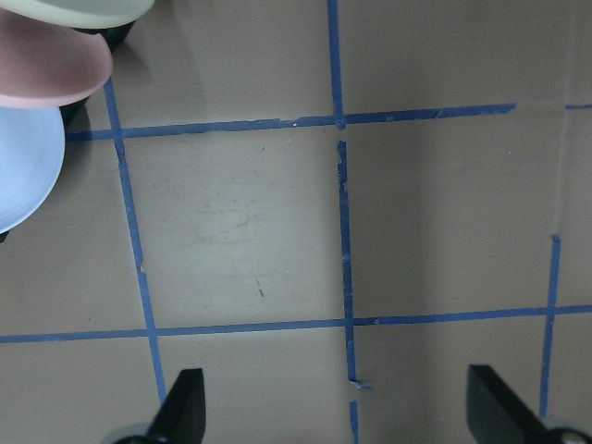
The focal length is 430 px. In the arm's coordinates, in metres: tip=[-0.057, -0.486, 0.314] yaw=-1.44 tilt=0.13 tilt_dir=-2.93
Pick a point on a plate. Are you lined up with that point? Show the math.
Plate: at (31, 133)
Going straight down, the gripper lands at: (308, 204)
Error right in the image ~ -0.280 m
Error up in the image ~ 0.084 m
Image right, in the arm's axes = (cos(yaw), sin(yaw)) = (cos(-1.44), sin(-1.44)) = (0.130, -0.991)
Image up, in the arm's axes = (-sin(yaw), cos(yaw)) = (0.991, 0.130)
Move = error right * image right + error up * image up = -0.280 * (0.130, -0.991) + 0.084 * (0.991, 0.130) = (0.047, 0.288) m
Target = tip + move = (-0.057, -0.486) + (0.047, 0.288) = (-0.010, -0.198) m
Length of the move = sqrt(0.047**2 + 0.288**2) = 0.292 m
Lined up (within 0.02 m)? 0.292 >= 0.02, so no
